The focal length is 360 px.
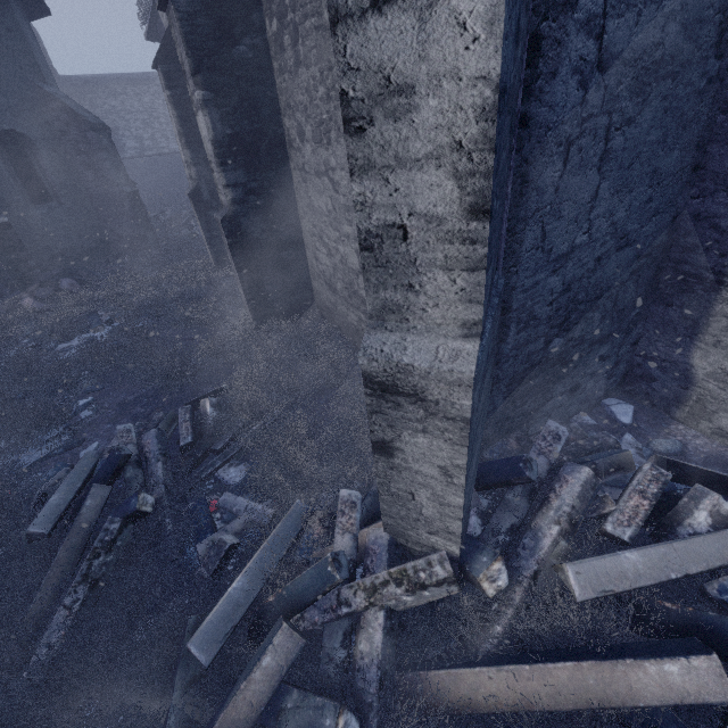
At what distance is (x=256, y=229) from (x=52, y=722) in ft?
18.8

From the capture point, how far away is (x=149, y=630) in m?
2.76

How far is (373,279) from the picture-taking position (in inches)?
72.3

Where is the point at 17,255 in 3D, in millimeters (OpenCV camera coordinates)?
(-8690, -2726, 9133)

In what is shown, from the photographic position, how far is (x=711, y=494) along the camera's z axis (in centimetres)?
296

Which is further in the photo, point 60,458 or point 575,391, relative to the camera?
point 60,458

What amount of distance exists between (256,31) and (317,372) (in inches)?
181

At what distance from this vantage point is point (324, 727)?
1.99m

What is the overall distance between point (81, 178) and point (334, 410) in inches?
484

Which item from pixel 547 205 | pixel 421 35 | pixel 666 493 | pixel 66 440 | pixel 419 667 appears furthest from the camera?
pixel 66 440

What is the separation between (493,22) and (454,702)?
3371mm

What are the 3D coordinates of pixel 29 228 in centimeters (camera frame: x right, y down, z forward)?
(-946, -384, 1028)

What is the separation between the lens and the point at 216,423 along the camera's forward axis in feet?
15.3

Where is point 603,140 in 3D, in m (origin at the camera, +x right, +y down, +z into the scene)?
(1.74, -1.62, 2.64)

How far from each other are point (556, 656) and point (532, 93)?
339cm

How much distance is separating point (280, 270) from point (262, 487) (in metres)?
3.84

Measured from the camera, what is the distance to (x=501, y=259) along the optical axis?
2.69 meters

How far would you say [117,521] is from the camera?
3.26 metres

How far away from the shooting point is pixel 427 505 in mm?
2436

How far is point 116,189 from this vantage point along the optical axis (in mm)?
11477

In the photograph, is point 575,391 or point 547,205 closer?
point 547,205

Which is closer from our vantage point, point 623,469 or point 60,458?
point 623,469

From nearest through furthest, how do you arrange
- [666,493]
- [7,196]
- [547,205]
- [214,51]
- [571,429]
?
[547,205] < [666,493] < [571,429] < [214,51] < [7,196]
